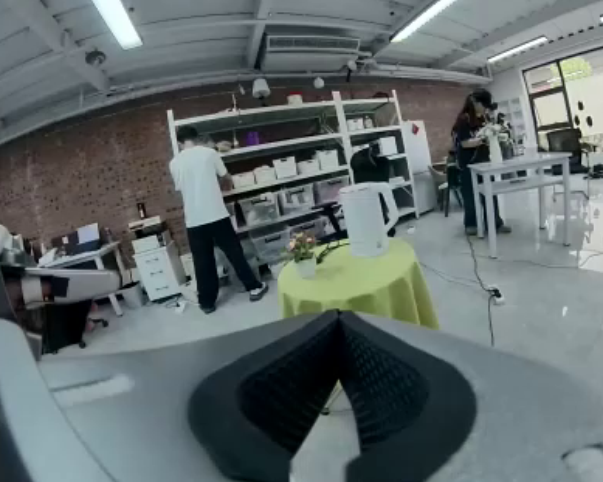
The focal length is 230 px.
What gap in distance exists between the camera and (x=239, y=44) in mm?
2244

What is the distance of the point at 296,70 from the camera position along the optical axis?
8.976ft

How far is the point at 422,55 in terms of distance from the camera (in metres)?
2.87

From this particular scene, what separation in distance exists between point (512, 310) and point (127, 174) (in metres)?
3.82

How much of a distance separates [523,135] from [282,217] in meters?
5.10

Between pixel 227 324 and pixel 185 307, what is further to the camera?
pixel 185 307

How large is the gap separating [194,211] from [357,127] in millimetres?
2064

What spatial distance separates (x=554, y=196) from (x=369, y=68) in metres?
3.29

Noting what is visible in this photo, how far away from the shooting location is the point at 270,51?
217.0 centimetres

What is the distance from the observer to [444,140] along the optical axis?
3.64 metres

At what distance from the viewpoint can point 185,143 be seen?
1847mm

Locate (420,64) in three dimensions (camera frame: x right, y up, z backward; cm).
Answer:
(217.0, 329.6, -323.0)

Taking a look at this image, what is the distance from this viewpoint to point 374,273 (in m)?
0.68

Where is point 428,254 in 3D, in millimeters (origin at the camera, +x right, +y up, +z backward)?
(1167, -161, -1983)

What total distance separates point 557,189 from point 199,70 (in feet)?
18.25

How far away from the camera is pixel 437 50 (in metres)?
2.69

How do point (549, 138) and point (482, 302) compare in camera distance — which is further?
point (549, 138)

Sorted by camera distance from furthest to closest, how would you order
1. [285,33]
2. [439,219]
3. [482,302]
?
[439,219], [285,33], [482,302]

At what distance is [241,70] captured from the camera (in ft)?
8.31

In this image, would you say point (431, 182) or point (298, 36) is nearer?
point (298, 36)

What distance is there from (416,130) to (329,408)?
3.34m

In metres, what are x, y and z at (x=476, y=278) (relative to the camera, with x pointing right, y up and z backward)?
(1.224, -0.312, -1.397)

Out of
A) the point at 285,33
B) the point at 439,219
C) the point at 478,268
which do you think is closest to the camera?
the point at 478,268
